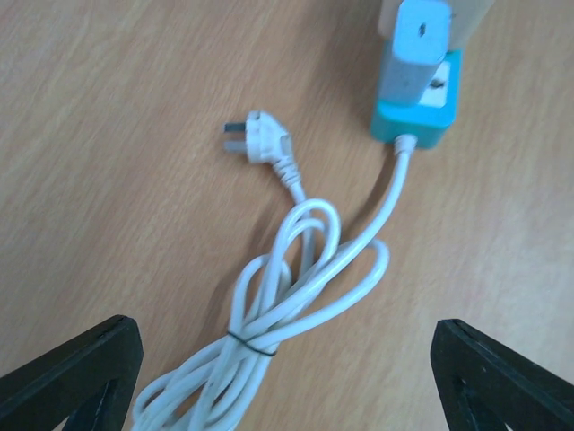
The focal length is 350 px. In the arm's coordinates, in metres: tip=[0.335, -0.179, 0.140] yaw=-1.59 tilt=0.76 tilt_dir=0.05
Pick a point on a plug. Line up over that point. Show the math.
Plug: pixel (267, 144)
Going straight down, the gripper lands at: (299, 330)
Gap right in the picture: about -0.020 m
Gap up in the picture: about 0.114 m
Picture right, in the arm's axes = (cos(yaw), sin(yaw)) = (cos(-1.59), sin(-1.59)) = (-0.019, -1.000)
Picture up, in the arm's axes = (-sin(yaw), cos(yaw)) = (1.000, -0.019)
Move = gap right * picture right + gap up * picture up = -0.020 * (-0.019, -1.000) + 0.114 * (1.000, -0.019) = (0.114, 0.018) m
New position = tip + move = (0.335, -0.179) + (0.114, 0.018) = (0.449, -0.161) m
Length of the move = sqrt(0.114^2 + 0.018^2) = 0.115 m
Lined up to begin with (within 0.02 m)? 0.115 >= 0.02, so no
